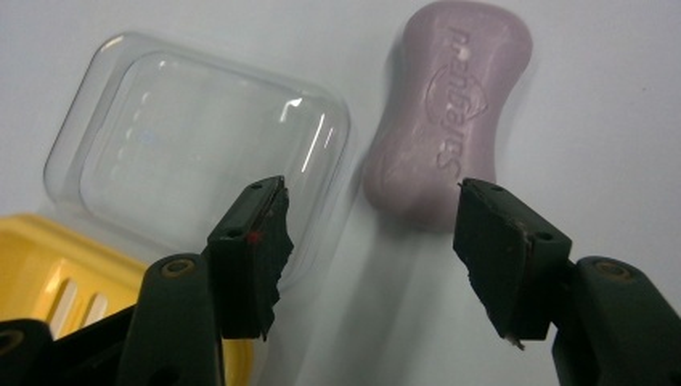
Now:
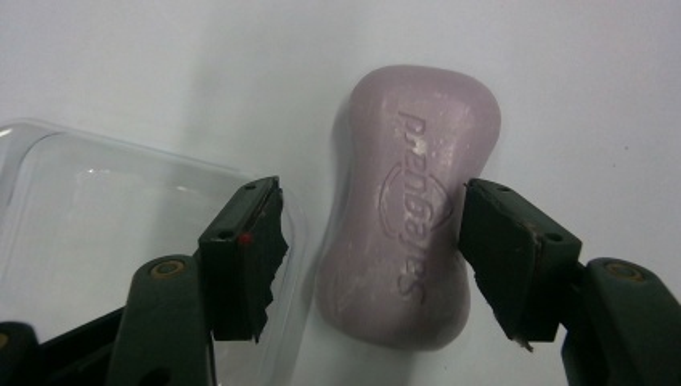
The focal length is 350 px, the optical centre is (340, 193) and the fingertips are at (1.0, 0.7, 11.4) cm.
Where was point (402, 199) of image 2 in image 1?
[445, 93]
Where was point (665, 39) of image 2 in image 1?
out of view
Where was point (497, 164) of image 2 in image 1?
[529, 85]
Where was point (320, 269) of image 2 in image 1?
[370, 155]
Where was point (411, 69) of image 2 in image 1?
[461, 0]
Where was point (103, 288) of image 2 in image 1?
[177, 176]
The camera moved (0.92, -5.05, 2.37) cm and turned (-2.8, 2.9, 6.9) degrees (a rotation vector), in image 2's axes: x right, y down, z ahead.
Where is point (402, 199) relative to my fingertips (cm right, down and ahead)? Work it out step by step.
Match in image 1: (445, 93)
Lens distortion: small
Corrected for the turn = (445, 93) rotated by (2.8, -2.9, -6.9) degrees = (414, 65)
Disparity in y = 65 - 199 = -134 px
Pixels from centre = 65 - 193 = -128 px
Depth = (focal length · move down - pixels from centre · move ahead) / disparity = (350 · (-5.05) - (-128) · 2.37) / (-134) = (-1767.5 - (-303.36)) / (-134) = -1464.14 / (-134) = 10.9 cm
Right of the camera = (x - centre x) · depth / focal length = (402 - 340) · 10.9 / 350 = 1.9 cm
Down from the camera = (y - centre y) · depth / focal length = (199 - 193) · 10.9 / 350 = 0.2 cm
Offset = (right, down, depth) - fingertips = (1.9, 0.2, 10.9) - (1.0, 0.7, 11.4) = (0.9, -0.5, -0.5) cm
Between the fingers? yes
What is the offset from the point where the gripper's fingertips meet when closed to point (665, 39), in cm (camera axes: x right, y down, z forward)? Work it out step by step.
Match in image 1: out of view, so can't triangulate
Estimated depth ≈ 13.1 cm
Right of the camera = (x - centre x) · depth / focal length = (665 - 340) · 13.1 / 350 = 12.2 cm
Down from the camera = (y - centre y) · depth / focal length = (39 - 193) · 13.1 / 350 = -5.8 cm
Offset = (right, down, depth) - fingertips = (12.2, -5.8, 13.1) - (1.0, 0.7, 11.4) = (11.2, -6.5, 1.7) cm
Between the fingers? no
